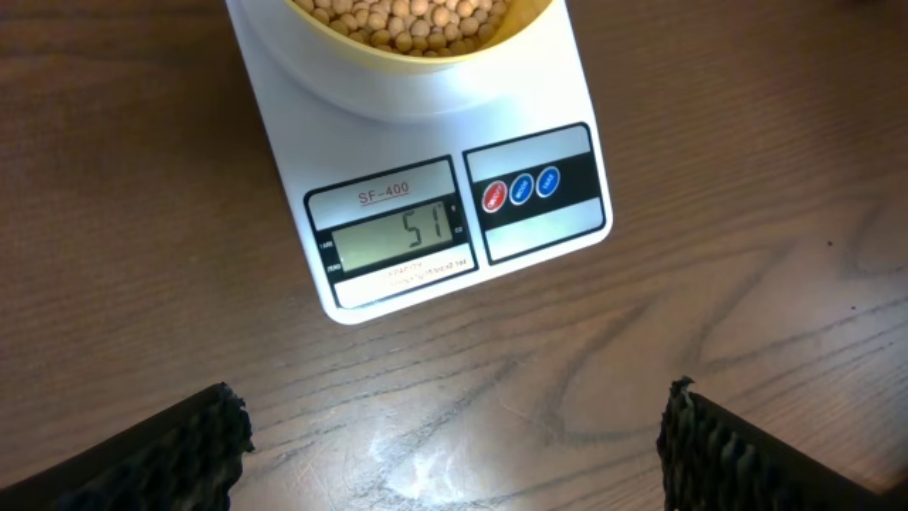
According to the wrist camera, the pale yellow bowl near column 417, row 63 sits relative to the claw's center line at 6 cm up.
The approach-axis offset between the TCP and the scale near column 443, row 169 is 13 cm.
Relative to the gripper, the pale yellow bowl is on the left.
In this camera frame, the fingers aim at the scale once they move up.
